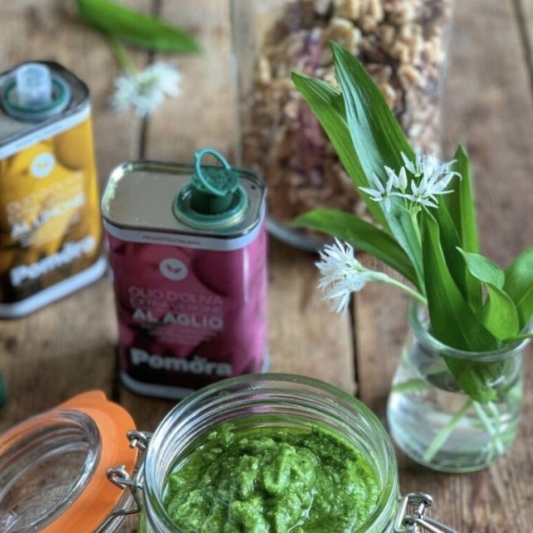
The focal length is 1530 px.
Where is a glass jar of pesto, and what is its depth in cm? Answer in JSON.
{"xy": [216, 526], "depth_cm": 59.2}
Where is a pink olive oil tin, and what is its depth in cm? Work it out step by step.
Position in the image: (187, 271)
Endpoints: (183, 164), (190, 392)
Span in pixels = sqrt((190 - 183)^2 + (392 - 164)^2) = 228 px
Real span: about 10.2 cm
Distance = focal length * real span / span in pixels = 1530 * 10.2 / 228 = 68.4 cm
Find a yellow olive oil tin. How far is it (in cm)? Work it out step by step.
Position in the image: (24, 188)
Endpoints: (14, 67), (31, 310)
Span in pixels = sqrt((31 - 14)^2 + (310 - 67)^2) = 244 px
Real span: about 11.6 cm
Distance = focal length * real span / span in pixels = 1530 * 11.6 / 244 = 72.7 cm
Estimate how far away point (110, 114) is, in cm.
86.7
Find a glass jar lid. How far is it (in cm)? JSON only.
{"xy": [38, 497], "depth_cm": 65.8}
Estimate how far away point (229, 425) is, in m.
0.636
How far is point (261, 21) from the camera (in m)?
0.809
